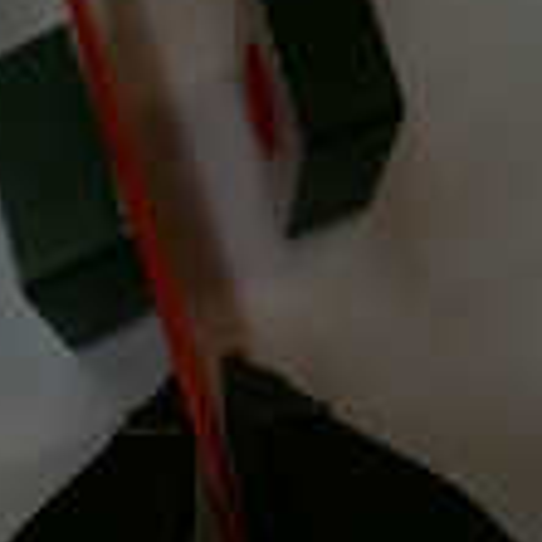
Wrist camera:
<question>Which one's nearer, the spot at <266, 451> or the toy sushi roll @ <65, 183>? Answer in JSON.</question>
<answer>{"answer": "spot at <266, 451>"}</answer>
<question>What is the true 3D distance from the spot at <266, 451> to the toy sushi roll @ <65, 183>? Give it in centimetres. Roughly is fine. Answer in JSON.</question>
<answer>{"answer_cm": 5}</answer>
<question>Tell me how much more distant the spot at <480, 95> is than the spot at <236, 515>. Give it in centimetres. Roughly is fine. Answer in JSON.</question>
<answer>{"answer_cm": 7}</answer>
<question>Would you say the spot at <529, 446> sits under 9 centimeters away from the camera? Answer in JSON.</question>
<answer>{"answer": false}</answer>
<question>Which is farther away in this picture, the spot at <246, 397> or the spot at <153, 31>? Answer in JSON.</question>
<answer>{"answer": "spot at <153, 31>"}</answer>
